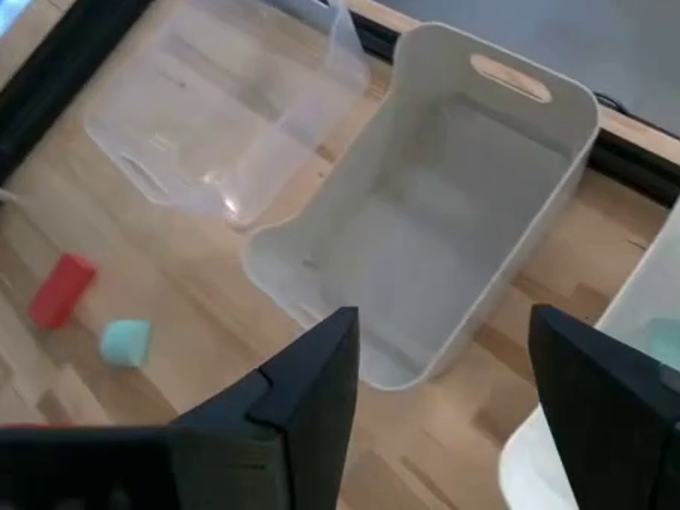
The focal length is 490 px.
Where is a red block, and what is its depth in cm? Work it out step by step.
Position in the image: (73, 272)
Endpoints: (39, 326), (82, 258)
Span in pixels = sqrt((82 - 39)^2 + (326 - 258)^2) = 80 px
Physical span ≈ 6.8 cm
Depth = focal length * physical span / span in pixels = 490 * 6.8 / 80 = 41.6 cm
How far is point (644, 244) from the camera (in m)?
0.308
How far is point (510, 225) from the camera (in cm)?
33.5
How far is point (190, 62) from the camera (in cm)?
48.3
